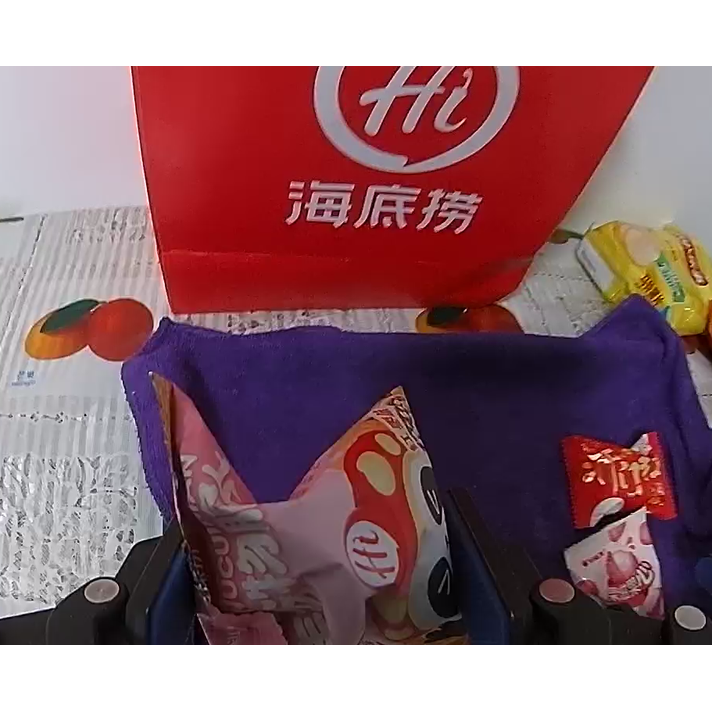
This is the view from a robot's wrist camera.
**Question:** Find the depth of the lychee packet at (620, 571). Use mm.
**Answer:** 206 mm.

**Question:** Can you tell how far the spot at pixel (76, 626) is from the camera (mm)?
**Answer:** 58 mm.

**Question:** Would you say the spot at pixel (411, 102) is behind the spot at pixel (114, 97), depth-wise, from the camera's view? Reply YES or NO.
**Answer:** NO.

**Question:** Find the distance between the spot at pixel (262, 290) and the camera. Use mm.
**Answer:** 269 mm.

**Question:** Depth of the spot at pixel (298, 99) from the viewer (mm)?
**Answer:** 168 mm.

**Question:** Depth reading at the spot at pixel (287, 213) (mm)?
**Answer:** 220 mm.

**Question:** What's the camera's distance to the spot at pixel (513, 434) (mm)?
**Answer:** 260 mm.

